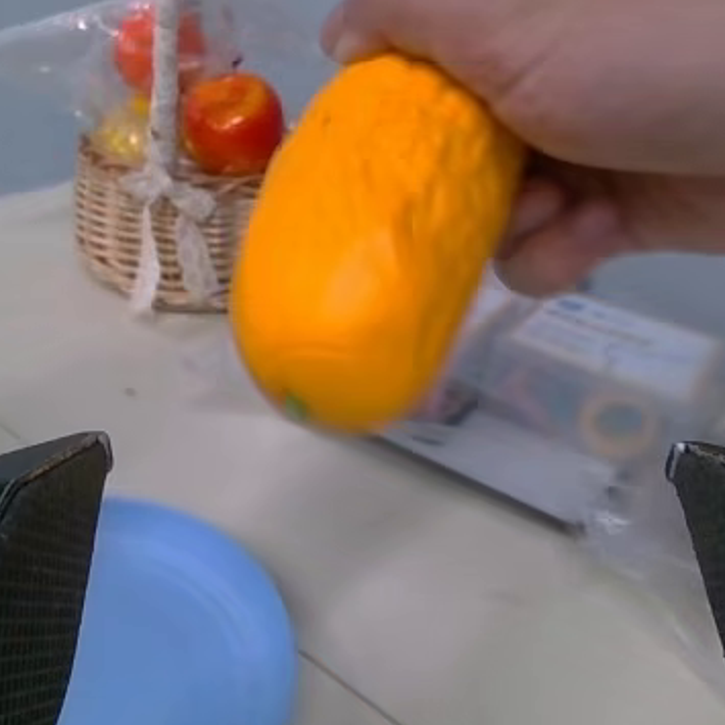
**Question:** To grasp the fruit, what opening width is needed?
A: 44.9 cm B: 21.0 cm C: 9.8 cm D: 4.6 cm
**Answer:** D

**Question:** Tell me the actual length of the fruit.
A: 7.2 cm B: 3.9 cm
**Answer:** A

